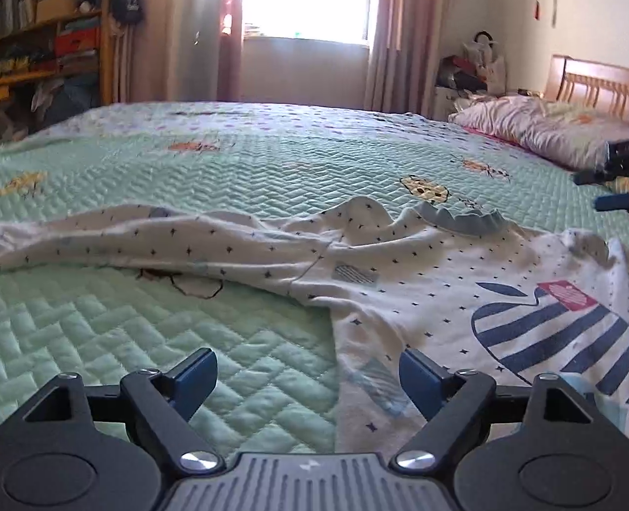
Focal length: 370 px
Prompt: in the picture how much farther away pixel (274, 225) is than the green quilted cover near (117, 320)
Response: Approx. 13.5 centimetres

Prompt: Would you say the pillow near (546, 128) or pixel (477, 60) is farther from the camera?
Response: Pixel (477, 60)

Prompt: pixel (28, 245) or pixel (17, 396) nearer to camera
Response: Pixel (17, 396)

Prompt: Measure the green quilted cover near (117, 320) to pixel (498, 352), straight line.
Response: Approx. 23.1 centimetres

